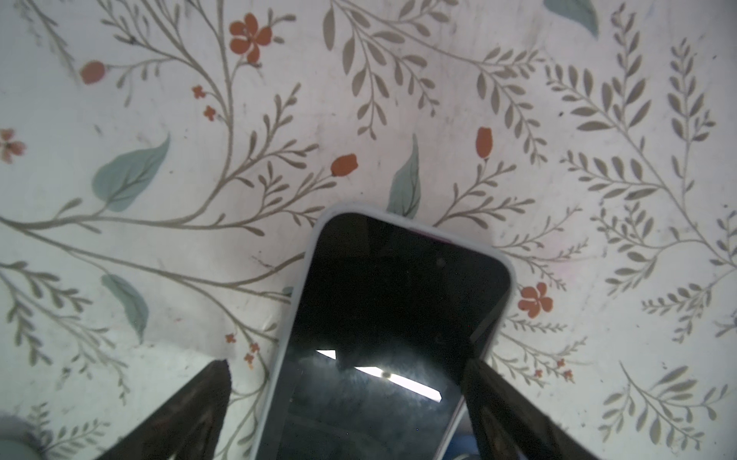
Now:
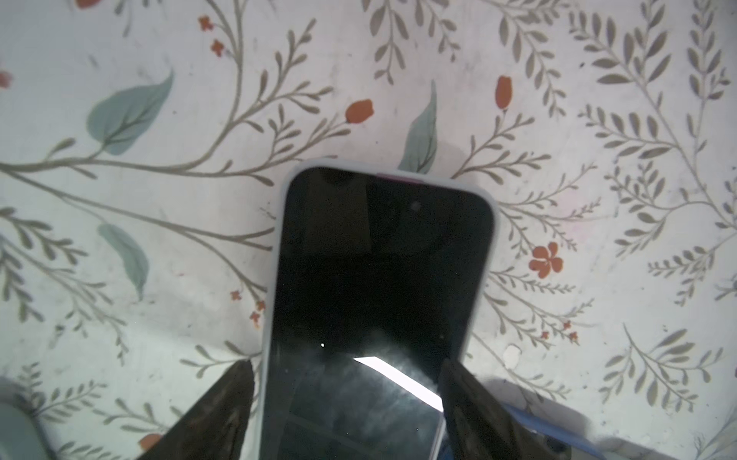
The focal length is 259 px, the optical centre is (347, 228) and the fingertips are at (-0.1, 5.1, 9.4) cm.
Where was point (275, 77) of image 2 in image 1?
[264, 137]
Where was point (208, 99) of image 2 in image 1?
[202, 159]
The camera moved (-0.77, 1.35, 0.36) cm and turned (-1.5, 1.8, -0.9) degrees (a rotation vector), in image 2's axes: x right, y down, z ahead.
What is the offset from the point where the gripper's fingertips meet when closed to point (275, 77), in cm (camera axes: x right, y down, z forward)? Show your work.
Match in image 1: (264, 137)
Lens distortion: small
Without the rotation = (264, 137) rotated by (1.5, -1.8, 0.9) degrees = (256, 127)
Parallax in y = 127 - 77 = 50 px
Pixels from centre = 127 - 228 = -101 px
Depth = (focal length * move down - pixels from centre * move ahead) / parallax = (259 * 1.35 - (-101) * 0.36) / 50 = (349.65 - (-36.36)) / 50 = 386.01 / 50 = 7.7 cm
Right of the camera ~ -2.1 cm
Down from the camera ~ -4.2 cm
Offset = (right, down, depth) - fingertips = (-2.1, -4.2, 7.7) - (-0.1, 5.1, 9.4) = (-2.0, -9.3, -1.7) cm
Would the fingertips close on that exact spot? no
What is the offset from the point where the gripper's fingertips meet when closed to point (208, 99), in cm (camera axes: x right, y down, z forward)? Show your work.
Match in image 1: (202, 159)
Lens distortion: small
Without the rotation = (202, 159) rotated by (1.5, -1.8, 0.9) degrees = (191, 148)
Parallax in y = 148 - 99 = 49 px
Pixels from centre = 148 - 228 = -80 px
Depth = (focal length * move down - pixels from centre * move ahead) / parallax = (259 * 1.35 - (-80) * 0.36) / 49 = (349.65 - (-28.8)) / 49 = 378.45 / 49 = 7.7 cm
Right of the camera ~ -4.1 cm
Down from the camera ~ -3.6 cm
Offset = (right, down, depth) - fingertips = (-4.1, -3.6, 7.7) - (-0.1, 5.1, 9.4) = (-4.0, -8.7, -1.7) cm
Would the fingertips close on that exact spot? no
